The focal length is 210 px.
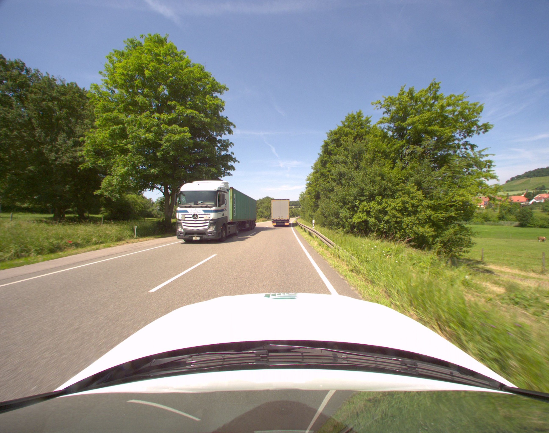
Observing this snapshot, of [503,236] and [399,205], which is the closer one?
[399,205]

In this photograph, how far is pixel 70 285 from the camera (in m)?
4.70

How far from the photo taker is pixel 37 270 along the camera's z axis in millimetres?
6105

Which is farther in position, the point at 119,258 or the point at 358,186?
the point at 358,186

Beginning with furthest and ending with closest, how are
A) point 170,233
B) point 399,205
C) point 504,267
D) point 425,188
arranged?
1. point 170,233
2. point 504,267
3. point 425,188
4. point 399,205

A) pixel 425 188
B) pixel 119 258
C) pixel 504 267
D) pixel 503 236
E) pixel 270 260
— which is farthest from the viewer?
pixel 503 236

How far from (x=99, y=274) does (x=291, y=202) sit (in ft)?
77.1

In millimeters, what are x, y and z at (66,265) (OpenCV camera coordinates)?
(-6978, 1636, 6758)

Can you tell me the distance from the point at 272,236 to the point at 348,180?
7.49 m

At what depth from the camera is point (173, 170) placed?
54.7ft

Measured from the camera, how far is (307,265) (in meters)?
6.43

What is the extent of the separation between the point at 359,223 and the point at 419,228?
304 cm

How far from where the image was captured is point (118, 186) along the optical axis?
15.8 metres

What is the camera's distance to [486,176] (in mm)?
11169

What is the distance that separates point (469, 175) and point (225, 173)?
1971 centimetres

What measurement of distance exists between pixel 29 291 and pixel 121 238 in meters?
13.6

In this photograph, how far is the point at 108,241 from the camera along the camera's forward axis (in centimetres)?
1493

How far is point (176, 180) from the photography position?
685 inches

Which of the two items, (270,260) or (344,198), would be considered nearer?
(270,260)

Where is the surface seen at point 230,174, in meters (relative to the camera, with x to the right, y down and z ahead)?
(-5.14, -4.29, 22.15)

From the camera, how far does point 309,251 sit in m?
8.91

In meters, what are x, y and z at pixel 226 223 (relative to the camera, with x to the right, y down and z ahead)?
(-3.42, 0.53, 13.56)

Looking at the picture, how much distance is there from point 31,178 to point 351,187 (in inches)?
1066
